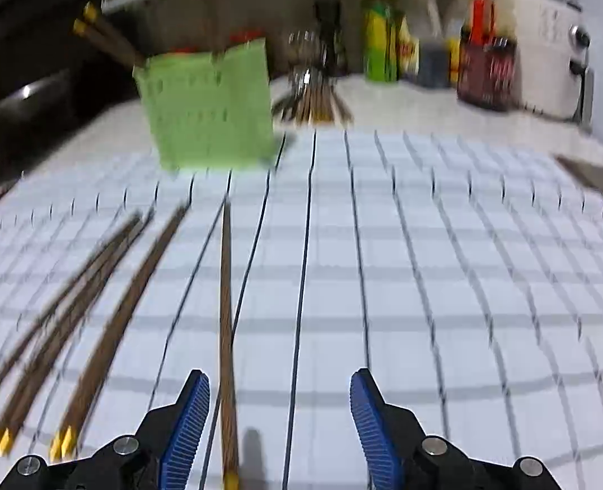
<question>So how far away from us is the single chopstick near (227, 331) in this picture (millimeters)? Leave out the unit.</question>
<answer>199</answer>
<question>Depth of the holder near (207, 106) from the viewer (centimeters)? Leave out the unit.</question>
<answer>33.2</answer>
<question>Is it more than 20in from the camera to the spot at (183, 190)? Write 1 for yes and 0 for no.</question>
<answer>0</answer>
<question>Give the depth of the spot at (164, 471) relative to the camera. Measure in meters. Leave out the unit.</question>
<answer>0.061</answer>
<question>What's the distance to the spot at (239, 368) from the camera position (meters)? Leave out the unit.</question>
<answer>0.179</answer>
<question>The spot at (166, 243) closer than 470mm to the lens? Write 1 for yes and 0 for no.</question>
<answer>1</answer>
